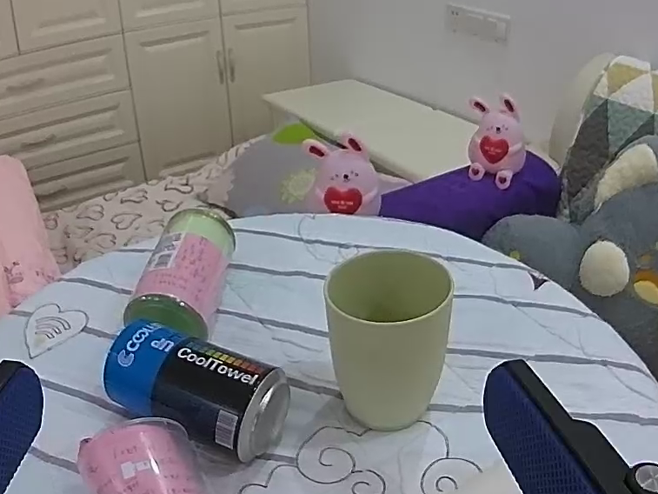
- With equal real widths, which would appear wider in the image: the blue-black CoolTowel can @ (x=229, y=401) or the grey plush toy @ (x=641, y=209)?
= the blue-black CoolTowel can
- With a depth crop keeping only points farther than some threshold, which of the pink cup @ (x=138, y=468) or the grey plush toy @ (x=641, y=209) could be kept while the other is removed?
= the grey plush toy
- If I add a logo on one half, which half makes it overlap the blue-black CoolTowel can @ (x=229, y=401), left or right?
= left
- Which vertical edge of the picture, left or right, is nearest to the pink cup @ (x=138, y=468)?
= left
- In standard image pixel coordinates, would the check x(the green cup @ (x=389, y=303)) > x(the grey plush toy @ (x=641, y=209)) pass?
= no
